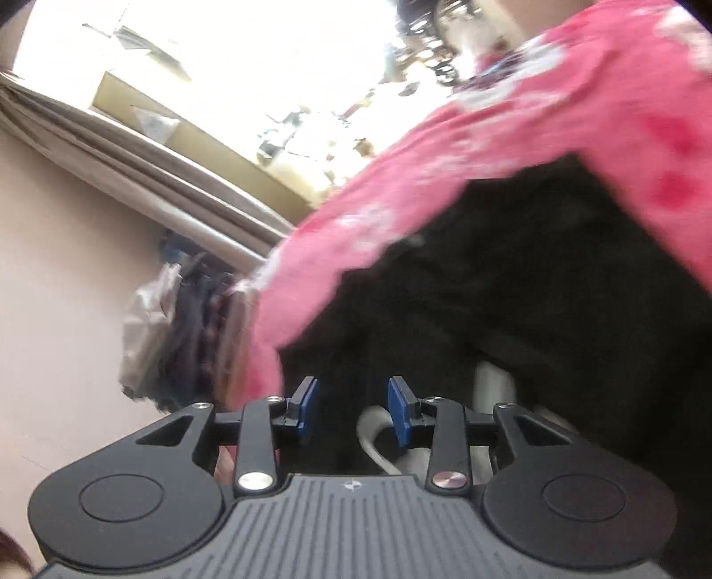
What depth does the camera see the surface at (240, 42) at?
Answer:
1.79 m
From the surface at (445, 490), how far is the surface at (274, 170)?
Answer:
2.02 m
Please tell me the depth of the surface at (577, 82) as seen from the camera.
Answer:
0.26 m
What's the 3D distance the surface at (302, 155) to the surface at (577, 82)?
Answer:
2.03 m
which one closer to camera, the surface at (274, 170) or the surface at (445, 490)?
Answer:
The surface at (445, 490)
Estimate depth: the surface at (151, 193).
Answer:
1.22 m
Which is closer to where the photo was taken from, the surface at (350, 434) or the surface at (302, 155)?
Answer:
The surface at (350, 434)
